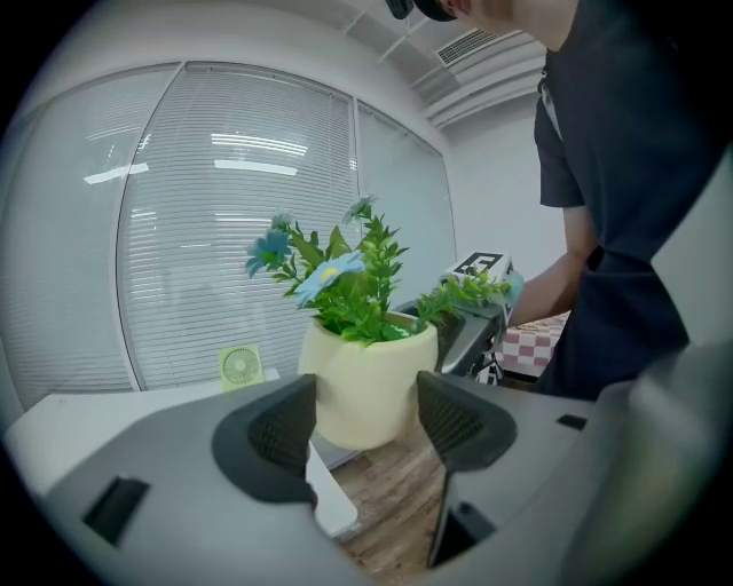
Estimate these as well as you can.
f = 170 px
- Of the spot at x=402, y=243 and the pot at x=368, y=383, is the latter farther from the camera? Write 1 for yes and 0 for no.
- 0
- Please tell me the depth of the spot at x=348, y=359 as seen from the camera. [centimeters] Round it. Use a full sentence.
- The spot at x=348, y=359 lies at roughly 8 cm from the camera.
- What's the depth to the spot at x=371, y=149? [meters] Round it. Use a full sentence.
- Looking through the camera, the spot at x=371, y=149 is about 0.74 m away.
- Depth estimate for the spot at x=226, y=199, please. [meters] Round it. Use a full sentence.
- The spot at x=226, y=199 is at a depth of 0.43 m.
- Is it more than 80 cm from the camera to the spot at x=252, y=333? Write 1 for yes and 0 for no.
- 0
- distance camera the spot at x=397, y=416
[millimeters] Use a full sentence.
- From the lens, the spot at x=397, y=416 is about 86 mm away.
